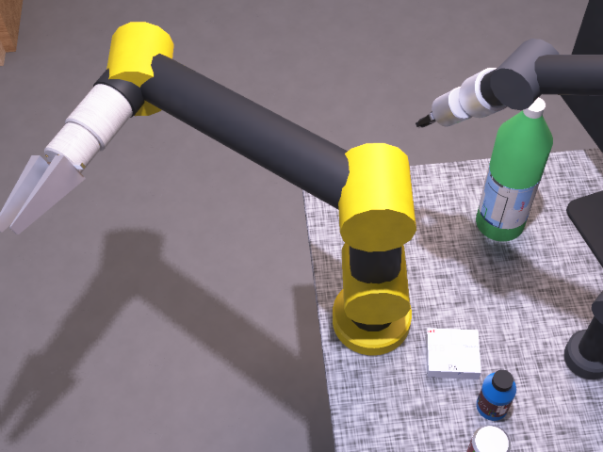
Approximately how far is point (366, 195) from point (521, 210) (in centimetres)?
45.8

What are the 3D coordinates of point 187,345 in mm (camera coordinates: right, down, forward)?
(-297, 309, 2165)

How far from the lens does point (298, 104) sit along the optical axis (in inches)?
103.62

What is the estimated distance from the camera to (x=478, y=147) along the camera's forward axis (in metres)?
2.52

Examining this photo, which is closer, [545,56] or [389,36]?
[545,56]

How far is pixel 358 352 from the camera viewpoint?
53.96 inches

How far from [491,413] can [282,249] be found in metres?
1.12

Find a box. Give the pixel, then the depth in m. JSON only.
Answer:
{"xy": [452, 353], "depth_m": 1.342}

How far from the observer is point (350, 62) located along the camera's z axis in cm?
273.2

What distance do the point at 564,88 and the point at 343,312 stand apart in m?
0.58

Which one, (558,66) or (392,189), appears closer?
(558,66)

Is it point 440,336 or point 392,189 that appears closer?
point 392,189

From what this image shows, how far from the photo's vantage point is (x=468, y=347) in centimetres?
134.8

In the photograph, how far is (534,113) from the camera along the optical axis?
49.48 inches

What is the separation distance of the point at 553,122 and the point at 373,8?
2.469ft

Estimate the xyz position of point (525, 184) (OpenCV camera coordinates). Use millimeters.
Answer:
(363, -68, 1354)

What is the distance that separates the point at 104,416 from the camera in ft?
6.76

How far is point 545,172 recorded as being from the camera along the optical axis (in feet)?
5.18
